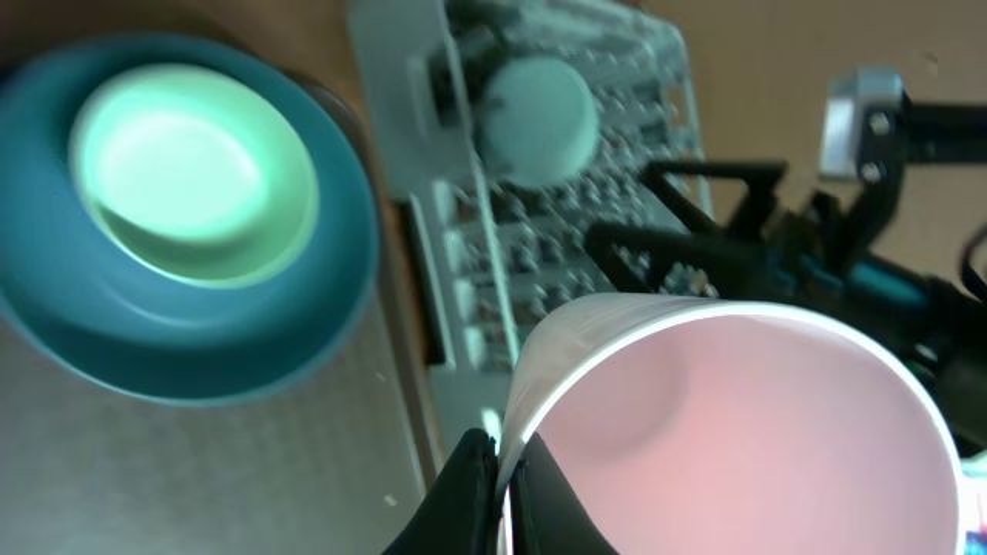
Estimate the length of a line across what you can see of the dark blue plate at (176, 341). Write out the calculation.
Actual size ~ 20.0 cm
Edge pixels: (189, 37), (189, 403)
Size in the image = 403 - 37 = 366 px
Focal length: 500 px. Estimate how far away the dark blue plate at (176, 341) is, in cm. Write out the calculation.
Distance from the camera = focal length * actual size / size in the image = 500 * 20.0 / 366 = 27.3 cm
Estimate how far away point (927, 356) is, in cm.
20.9
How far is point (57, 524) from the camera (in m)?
0.255
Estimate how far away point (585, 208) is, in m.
0.614
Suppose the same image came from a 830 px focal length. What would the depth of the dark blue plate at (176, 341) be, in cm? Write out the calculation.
Distance from the camera = focal length * actual size / size in the image = 830 * 20.0 / 366 = 45.4 cm
